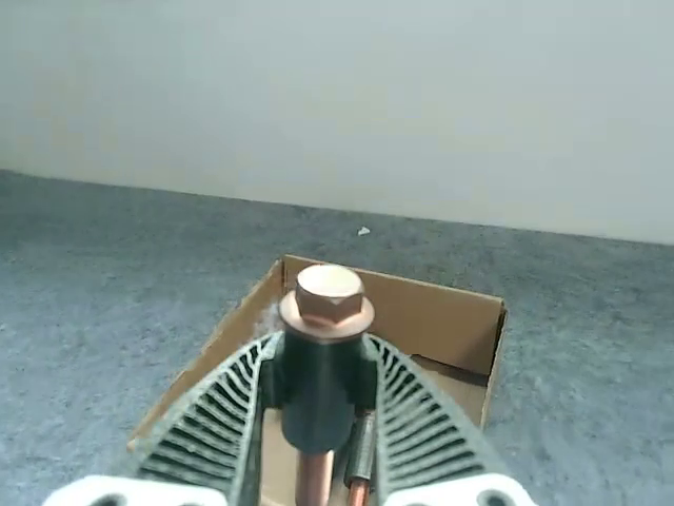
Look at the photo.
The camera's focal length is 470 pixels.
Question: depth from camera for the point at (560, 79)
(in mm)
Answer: Around 345 mm.

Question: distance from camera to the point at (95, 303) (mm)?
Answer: It's about 402 mm away.

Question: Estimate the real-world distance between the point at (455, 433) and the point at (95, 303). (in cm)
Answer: Best guess: 39.2 cm.

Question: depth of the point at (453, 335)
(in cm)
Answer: 29.7 cm.

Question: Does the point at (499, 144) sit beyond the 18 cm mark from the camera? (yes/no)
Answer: Yes

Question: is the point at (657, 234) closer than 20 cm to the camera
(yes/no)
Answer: No

